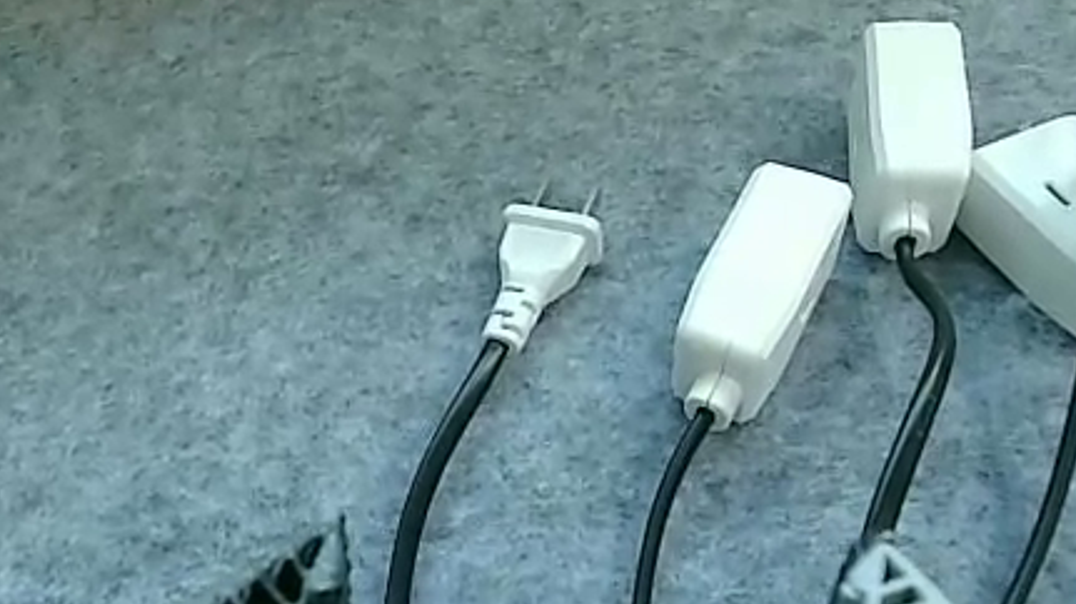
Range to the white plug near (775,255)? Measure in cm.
22.1 centimetres
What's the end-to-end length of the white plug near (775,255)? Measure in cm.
5.4 centimetres
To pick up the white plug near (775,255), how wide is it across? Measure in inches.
0.9 inches
